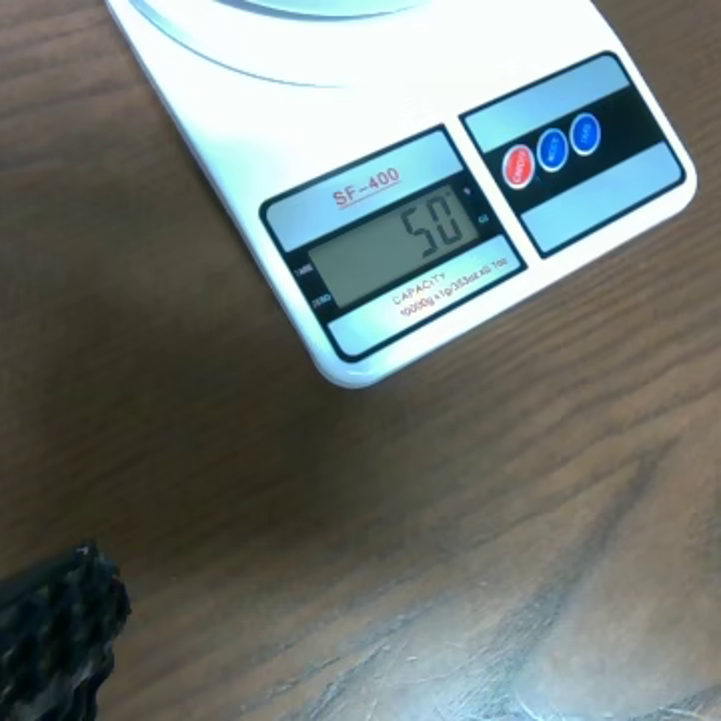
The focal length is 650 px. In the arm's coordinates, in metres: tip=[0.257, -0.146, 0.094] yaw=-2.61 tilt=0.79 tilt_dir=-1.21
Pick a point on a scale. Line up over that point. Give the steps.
Scale: pixel (439, 151)
Where the gripper would land: (376, 583)
Error right in the image ≈ 0.013 m
Error up in the image ≈ 0.133 m
Image right, in the arm's axes = (cos(yaw), sin(yaw)) = (cos(-2.61), sin(-2.61)) = (-0.862, -0.507)
Image up, in the arm's axes = (-sin(yaw), cos(yaw)) = (0.507, -0.862)
Move = error right · image right + error up · image up = 0.013 · (-0.862, -0.507) + 0.133 · (0.507, -0.862) = (0.056, -0.121) m
New position = tip + move = (0.257, -0.146) + (0.056, -0.121) = (0.313, -0.267) m
Distance to move = √(0.056² + (-0.121)²) = 0.133 m
Lined up already (within 0.02 m)? 0.133 ≥ 0.02, so no
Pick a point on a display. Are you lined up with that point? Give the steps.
Display: pixel (425, 229)
Where the gripper would land: (376, 583)
Error right in the image ≈ 0.010 m
Error up in the image ≈ 0.106 m
Image right, in the arm's axes = (cos(yaw), sin(yaw)) = (cos(-2.61), sin(-2.61)) = (-0.862, -0.507)
Image up, in the arm's axes = (-sin(yaw), cos(yaw)) = (0.507, -0.862)
Move = error right · image right + error up · image up = 0.010 · (-0.862, -0.507) + 0.106 · (0.507, -0.862) = (0.045, -0.096) m
New position = tip + move = (0.257, -0.146) + (0.045, -0.096) = (0.302, -0.242) m
Distance to move = √(0.045² + (-0.096)²) = 0.106 m
Lined up (within 0.02 m)? 0.106 ≥ 0.02, so no
